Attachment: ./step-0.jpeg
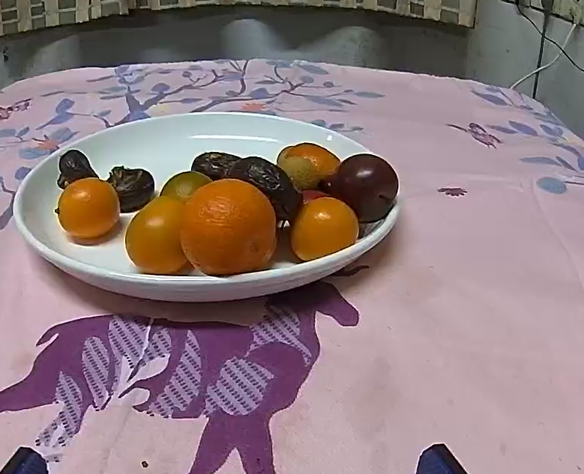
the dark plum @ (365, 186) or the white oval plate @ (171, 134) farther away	white oval plate
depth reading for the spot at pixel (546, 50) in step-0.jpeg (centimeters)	101
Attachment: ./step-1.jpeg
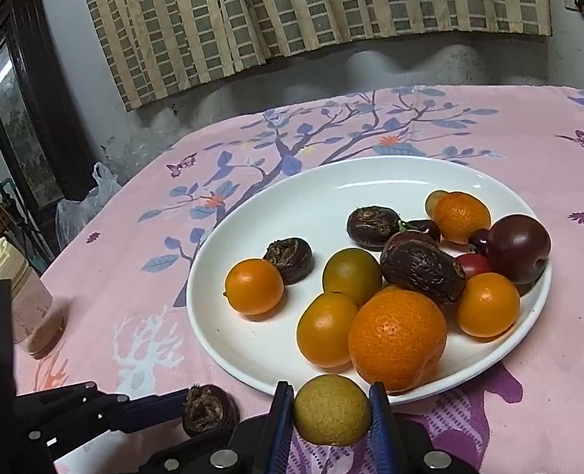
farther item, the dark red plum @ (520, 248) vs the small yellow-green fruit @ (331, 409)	dark red plum
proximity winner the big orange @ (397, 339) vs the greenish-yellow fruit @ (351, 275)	big orange
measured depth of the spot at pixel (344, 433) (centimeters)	10
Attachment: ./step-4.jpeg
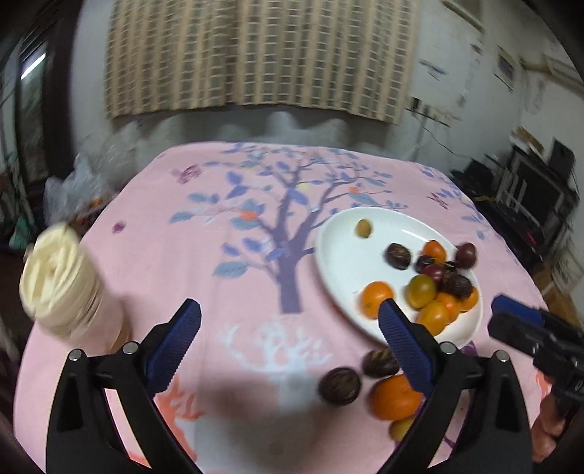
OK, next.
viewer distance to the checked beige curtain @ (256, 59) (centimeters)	64
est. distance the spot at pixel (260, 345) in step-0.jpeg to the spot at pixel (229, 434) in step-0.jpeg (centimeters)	5
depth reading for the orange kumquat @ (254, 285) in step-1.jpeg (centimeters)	23
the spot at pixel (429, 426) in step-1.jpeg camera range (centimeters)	15
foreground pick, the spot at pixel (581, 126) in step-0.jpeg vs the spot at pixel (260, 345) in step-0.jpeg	spot at pixel (260, 345) in step-0.jpeg
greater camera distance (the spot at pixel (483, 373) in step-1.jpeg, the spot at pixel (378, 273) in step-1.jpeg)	spot at pixel (378, 273) in step-1.jpeg
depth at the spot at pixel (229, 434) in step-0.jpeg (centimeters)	17
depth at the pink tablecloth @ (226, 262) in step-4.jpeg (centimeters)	27
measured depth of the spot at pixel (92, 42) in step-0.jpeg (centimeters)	112
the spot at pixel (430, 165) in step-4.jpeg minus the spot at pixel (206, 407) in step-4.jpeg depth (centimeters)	96
